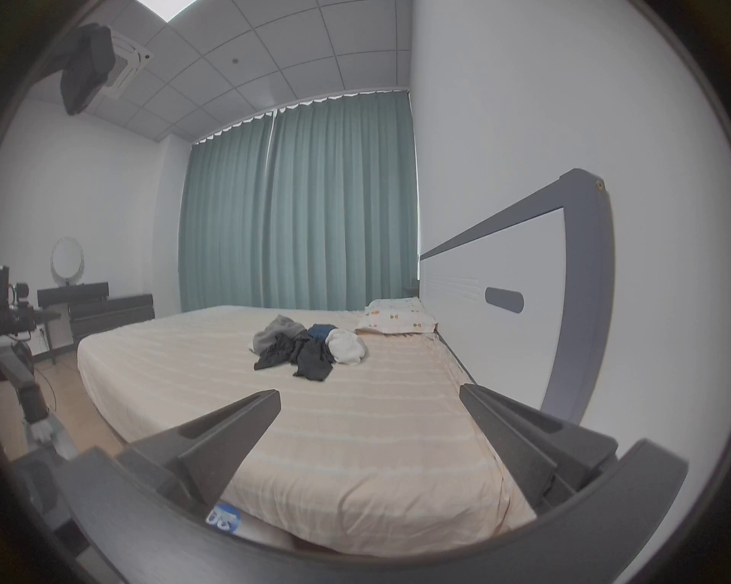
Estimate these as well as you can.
what depth is point 395,337 at
A. 3745 mm
B. 7356 mm
C. 1907 mm
D. 971 mm

D

Is point 508,146 more in the foreground than point 416,309?
A. No
B. Yes

B

What's the camera's distance to point 320,337?
A. 789 mm
B. 371 mm
C. 82 mm
D. 174 mm

A

Estimate, in the real 3D scene, the distance from point 514,274 to point 254,203.
A. 2533 mm
B. 5242 mm
C. 591 mm
D. 1224 mm

A

Any idea how far point 513,211 is from point 508,146?
A. 22 mm
B. 134 mm
C. 40 mm
D. 73 mm

B

